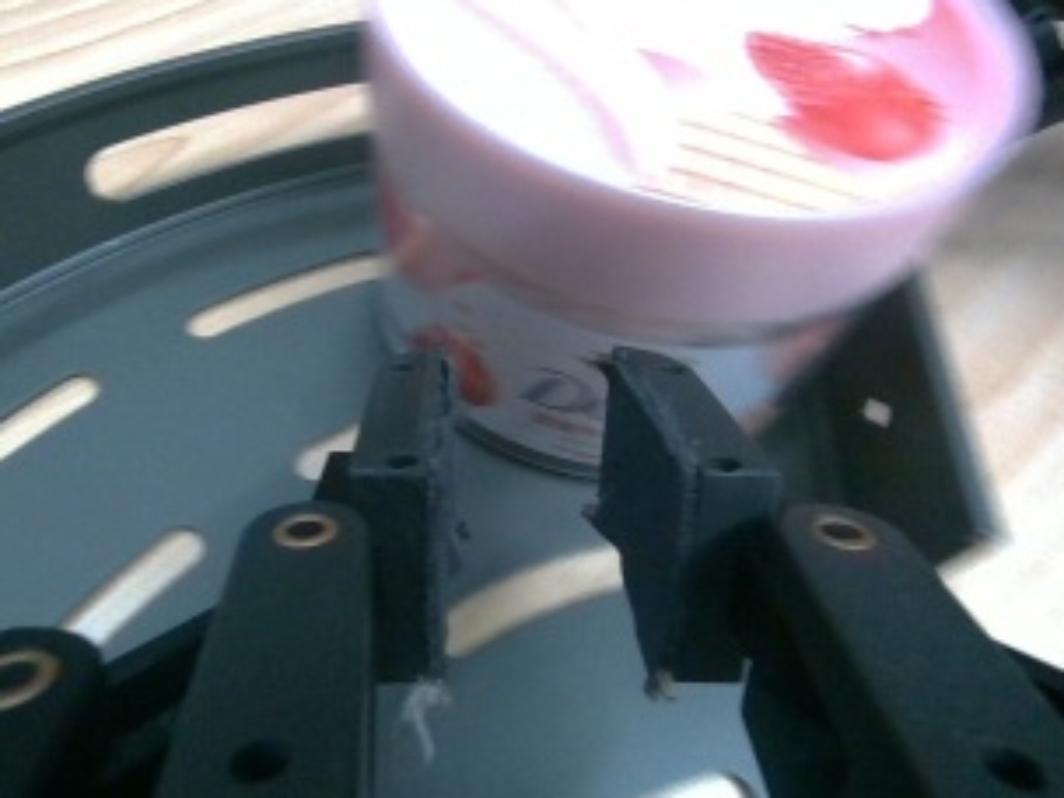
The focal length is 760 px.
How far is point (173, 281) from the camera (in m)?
0.163
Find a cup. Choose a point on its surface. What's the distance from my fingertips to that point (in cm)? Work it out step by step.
Where the fingertips would meet: at (523, 439), depth: about 11.4 cm
Cup: at (694, 127), depth: about 9.4 cm
Forward = object depth - fingertip depth = 9.4 - 11.4 = -2.0 cm
Right of the fingertips: about 2.0 cm
Down from the fingertips: about -4.0 cm
Total distance = sqrt(forward^2 + right^2 + down^2) = sqrt((-2.0)^2 + 2.0^2 + (-4.0)^2) = 4.9 cm
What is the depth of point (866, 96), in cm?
10.1
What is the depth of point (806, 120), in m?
0.097
